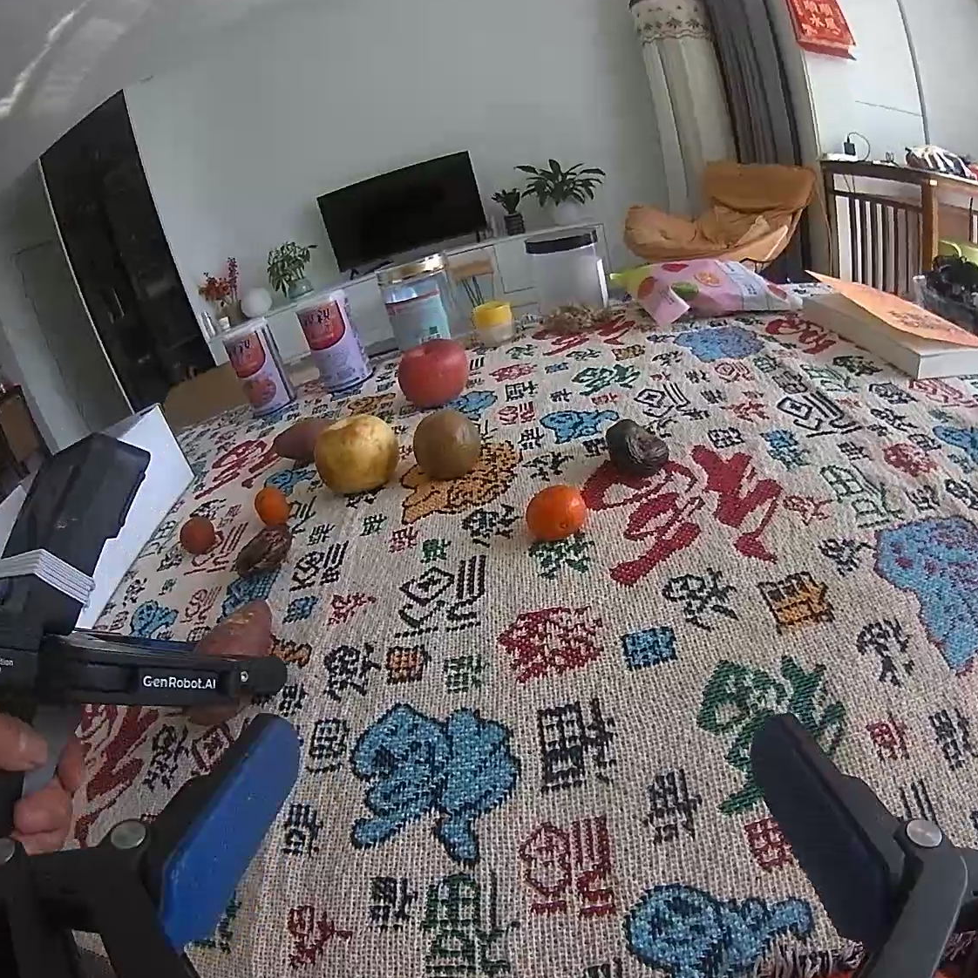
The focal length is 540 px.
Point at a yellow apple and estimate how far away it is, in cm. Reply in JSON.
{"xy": [356, 452], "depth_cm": 35.6}
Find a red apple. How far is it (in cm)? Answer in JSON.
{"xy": [433, 374], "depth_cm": 45.4}
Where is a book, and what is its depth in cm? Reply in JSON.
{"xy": [898, 331], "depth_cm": 36.9}
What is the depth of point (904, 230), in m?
1.310
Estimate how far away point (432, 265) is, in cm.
53.5
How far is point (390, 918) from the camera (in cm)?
15.5
